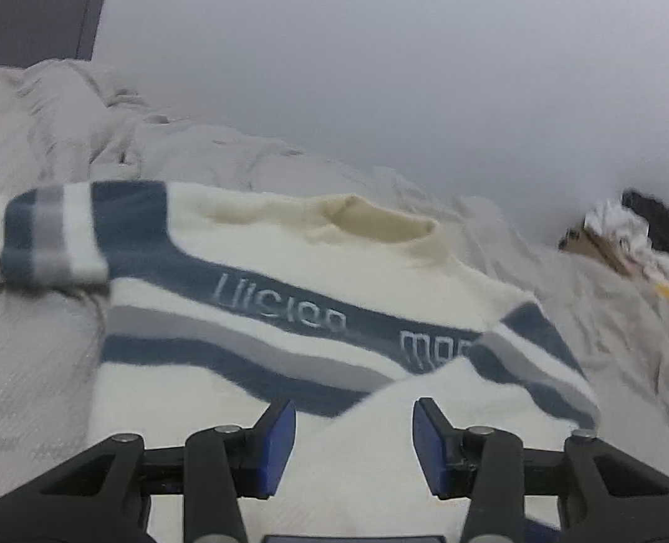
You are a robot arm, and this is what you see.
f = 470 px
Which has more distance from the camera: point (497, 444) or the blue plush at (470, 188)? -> blue plush not visible
